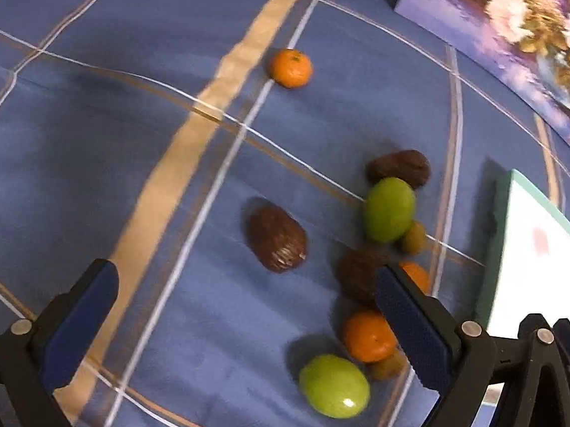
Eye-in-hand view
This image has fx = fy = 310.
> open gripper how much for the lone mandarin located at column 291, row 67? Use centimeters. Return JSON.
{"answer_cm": 3.6}
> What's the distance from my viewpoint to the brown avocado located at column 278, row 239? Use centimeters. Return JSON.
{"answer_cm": 18.1}
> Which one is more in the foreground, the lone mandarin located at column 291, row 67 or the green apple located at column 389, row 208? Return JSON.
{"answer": "green apple"}
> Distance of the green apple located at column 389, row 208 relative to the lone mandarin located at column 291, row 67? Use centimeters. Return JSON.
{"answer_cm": 13.4}
